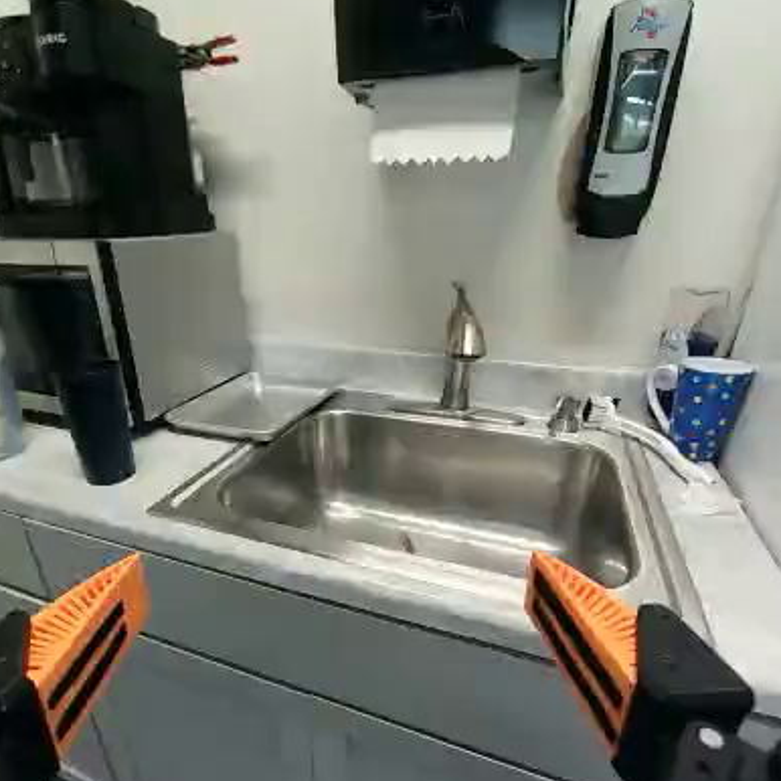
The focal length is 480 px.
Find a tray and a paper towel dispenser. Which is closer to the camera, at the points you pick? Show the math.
Tray: pixel (253, 407), depth ~ 96.6 cm
Paper towel dispenser: pixel (419, 13), depth ~ 58.8 cm
Compare the depths: 58.8 < 96.6
Closer to the camera: paper towel dispenser
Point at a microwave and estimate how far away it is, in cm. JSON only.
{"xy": [144, 304], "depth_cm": 77.8}
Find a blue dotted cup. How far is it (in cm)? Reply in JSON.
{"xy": [711, 391], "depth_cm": 67.1}
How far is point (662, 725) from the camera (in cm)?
10.9
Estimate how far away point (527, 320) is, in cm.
90.9
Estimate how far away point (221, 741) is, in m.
0.749
